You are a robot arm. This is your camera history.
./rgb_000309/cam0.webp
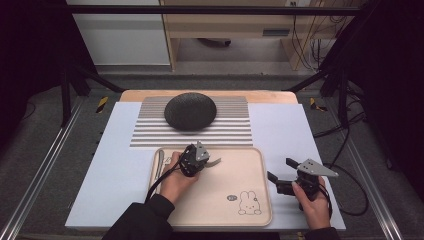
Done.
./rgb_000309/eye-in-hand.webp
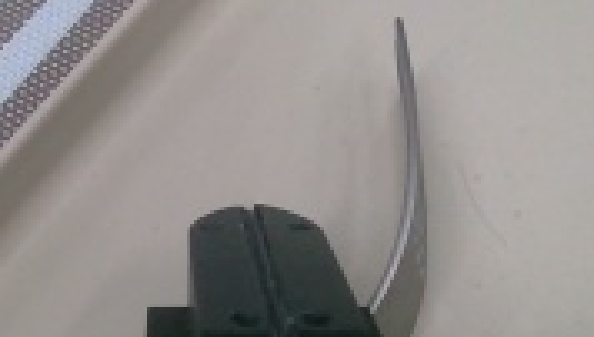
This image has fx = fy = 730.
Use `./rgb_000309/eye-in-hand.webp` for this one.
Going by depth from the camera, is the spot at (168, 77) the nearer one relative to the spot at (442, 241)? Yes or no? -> No.
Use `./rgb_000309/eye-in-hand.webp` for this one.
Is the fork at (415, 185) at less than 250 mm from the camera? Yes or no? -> Yes.
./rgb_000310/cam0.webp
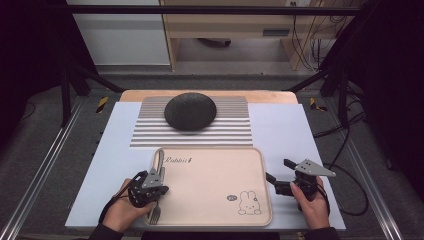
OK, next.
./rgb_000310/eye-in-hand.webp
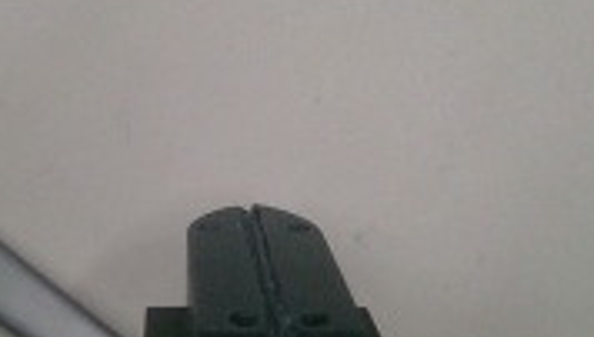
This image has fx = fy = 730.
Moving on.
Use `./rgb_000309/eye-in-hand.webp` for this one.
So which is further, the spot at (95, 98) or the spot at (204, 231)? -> spot at (95, 98)
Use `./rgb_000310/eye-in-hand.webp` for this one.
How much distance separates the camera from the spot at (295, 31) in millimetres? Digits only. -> 135
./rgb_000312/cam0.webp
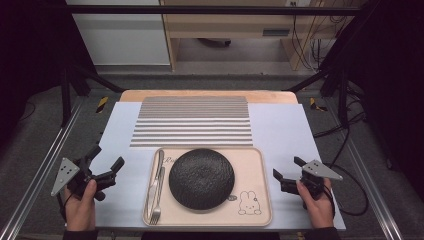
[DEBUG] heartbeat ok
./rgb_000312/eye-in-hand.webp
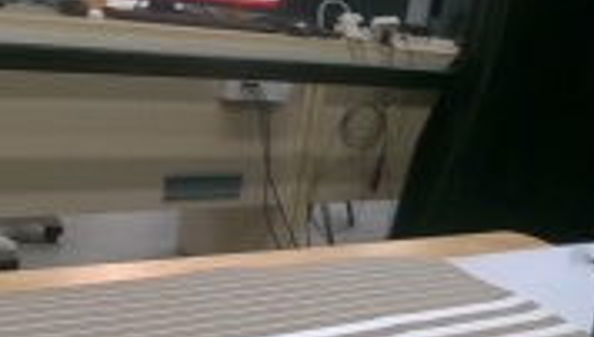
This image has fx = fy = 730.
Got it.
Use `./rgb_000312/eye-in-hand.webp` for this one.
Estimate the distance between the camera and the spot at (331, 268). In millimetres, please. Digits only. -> 582
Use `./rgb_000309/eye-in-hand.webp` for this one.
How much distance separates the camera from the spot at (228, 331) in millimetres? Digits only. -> 75
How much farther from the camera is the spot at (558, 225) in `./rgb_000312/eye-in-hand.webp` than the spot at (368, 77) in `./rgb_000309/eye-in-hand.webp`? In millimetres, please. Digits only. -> 1457
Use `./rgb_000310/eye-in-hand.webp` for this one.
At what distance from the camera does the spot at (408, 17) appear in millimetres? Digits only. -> 137
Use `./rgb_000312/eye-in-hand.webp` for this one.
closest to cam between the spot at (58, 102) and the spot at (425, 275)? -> spot at (425, 275)
